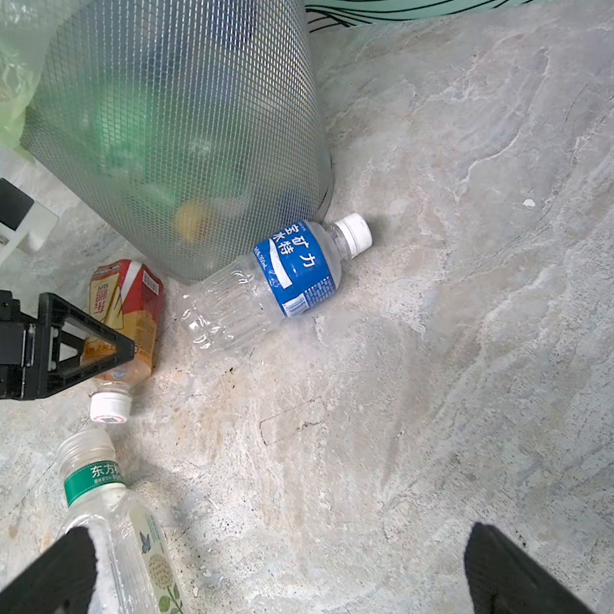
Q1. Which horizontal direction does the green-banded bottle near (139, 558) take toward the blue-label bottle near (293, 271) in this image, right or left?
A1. right

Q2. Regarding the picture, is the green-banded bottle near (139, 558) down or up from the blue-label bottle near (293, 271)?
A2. down

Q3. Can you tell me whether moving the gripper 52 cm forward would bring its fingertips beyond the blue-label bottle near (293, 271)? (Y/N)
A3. Y

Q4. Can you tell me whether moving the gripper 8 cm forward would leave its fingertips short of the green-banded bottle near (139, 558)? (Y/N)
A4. Y

